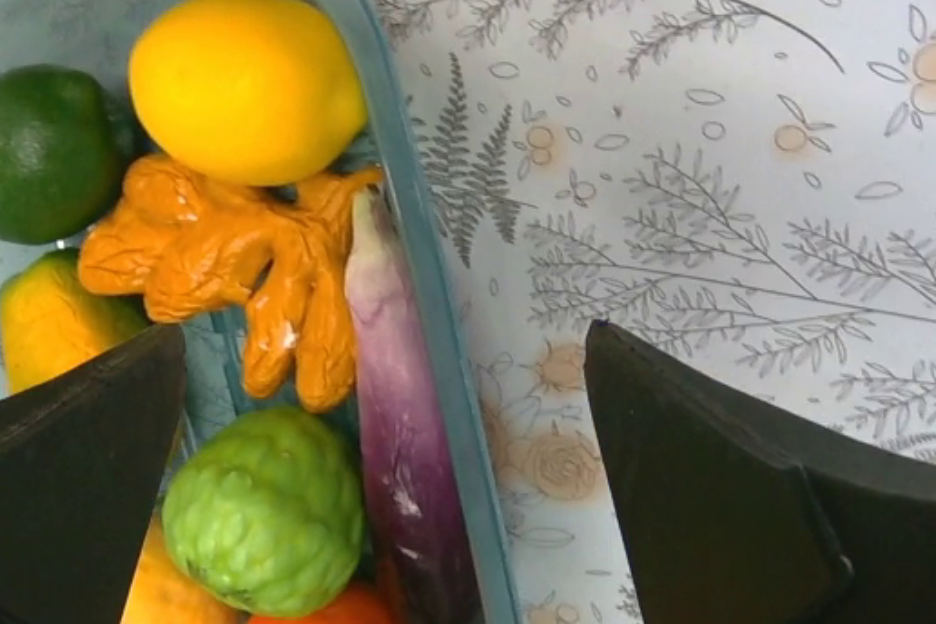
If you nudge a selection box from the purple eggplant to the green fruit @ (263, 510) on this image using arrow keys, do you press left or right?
left
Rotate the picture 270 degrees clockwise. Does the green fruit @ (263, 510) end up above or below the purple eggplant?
below
